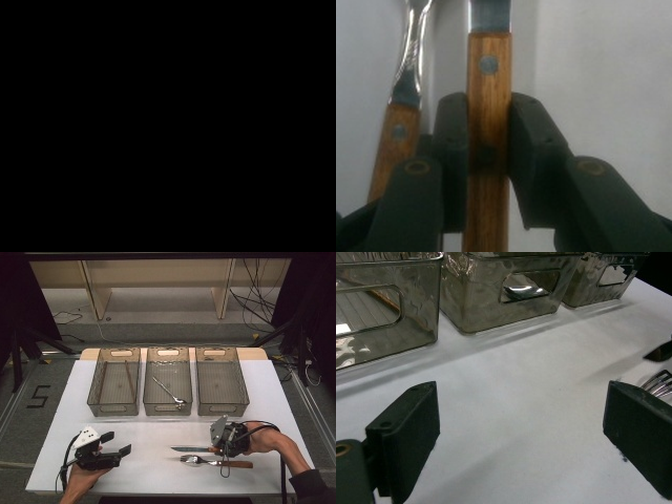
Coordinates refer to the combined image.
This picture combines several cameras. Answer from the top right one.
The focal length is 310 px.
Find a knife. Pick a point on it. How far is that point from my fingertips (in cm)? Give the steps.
Where the fingertips would meet: at (483, 120), depth ≈ 11.2 cm
Knife: at (489, 90), depth ≈ 9.0 cm
Forward = object depth - fingertip depth = 9.0 - 11.2 = -2.2 cm
Right of the fingertips ≈ 0.0 cm
Down from the fingertips ≈ -1.0 cm
Total distance = √(forward² + right² + down²) = √((-2.2)² + 0.0² + (-1.0)²) = 2.4 cm
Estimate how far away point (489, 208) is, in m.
0.090
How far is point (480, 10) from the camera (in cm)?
9.0
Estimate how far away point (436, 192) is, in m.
0.061
